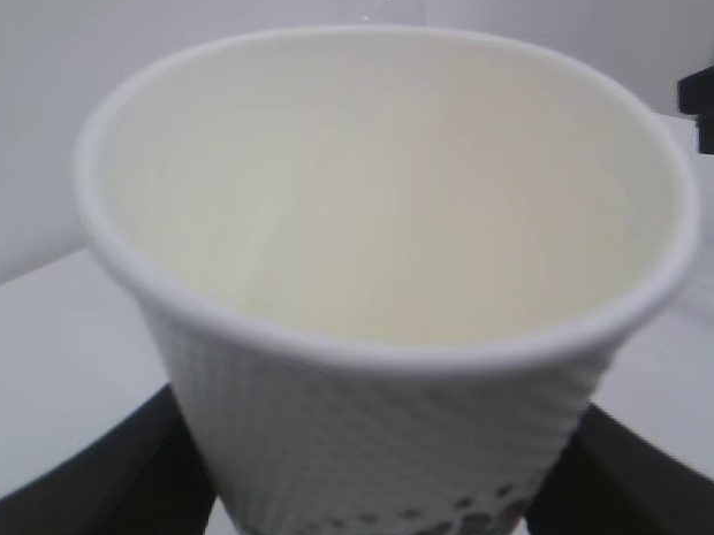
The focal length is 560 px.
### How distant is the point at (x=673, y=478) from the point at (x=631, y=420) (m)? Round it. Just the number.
0.25

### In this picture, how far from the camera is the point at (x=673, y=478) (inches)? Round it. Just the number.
3

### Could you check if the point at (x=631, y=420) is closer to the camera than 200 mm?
No.

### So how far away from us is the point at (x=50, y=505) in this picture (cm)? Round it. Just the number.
7

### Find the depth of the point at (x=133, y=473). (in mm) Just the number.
74

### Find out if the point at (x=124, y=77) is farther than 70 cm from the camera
No.

